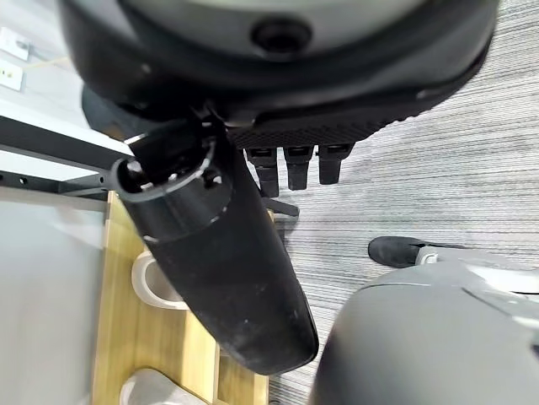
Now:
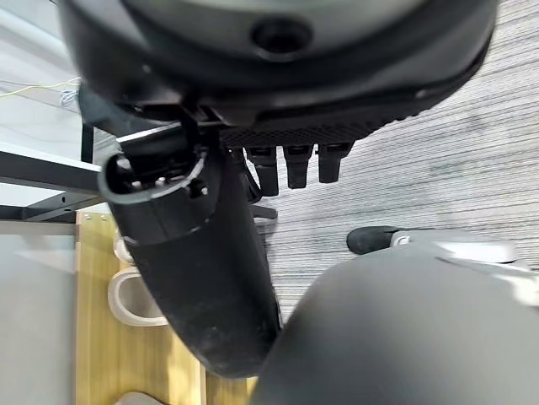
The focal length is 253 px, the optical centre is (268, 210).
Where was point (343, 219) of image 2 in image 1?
[365, 225]
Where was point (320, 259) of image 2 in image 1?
[339, 262]
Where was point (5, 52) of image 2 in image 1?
[44, 20]
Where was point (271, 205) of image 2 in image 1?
[294, 202]
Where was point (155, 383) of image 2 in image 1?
[169, 362]
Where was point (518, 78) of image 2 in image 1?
out of view
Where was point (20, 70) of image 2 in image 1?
[57, 39]
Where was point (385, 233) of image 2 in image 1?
[410, 245]
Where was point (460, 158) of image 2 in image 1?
[498, 177]
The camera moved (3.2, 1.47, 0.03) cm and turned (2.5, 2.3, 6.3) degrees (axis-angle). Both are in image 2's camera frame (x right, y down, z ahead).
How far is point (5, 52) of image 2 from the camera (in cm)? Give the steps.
In image 1: (44, 20)
Lens distortion: too large to triangulate
Depth by eye ≈ 83.4 cm
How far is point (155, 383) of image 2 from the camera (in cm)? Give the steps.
In image 1: (169, 362)
Lens distortion: small
Corrected for the turn = (169, 362) rotated by (-2.5, -2.3, -6.3) degrees = (173, 391)
Shift in x = 173 - 155 = 18 px
Pixels from centre = 173 - 268 = -95 px
Depth = (focal length * move right - pixels from centre * move ahead) / shift = (253 * 3.2 - (-95) * 0.03) / 18 = (809.6 - (-2.85)) / 18 = 812.45 / 18 = 45.1 cm
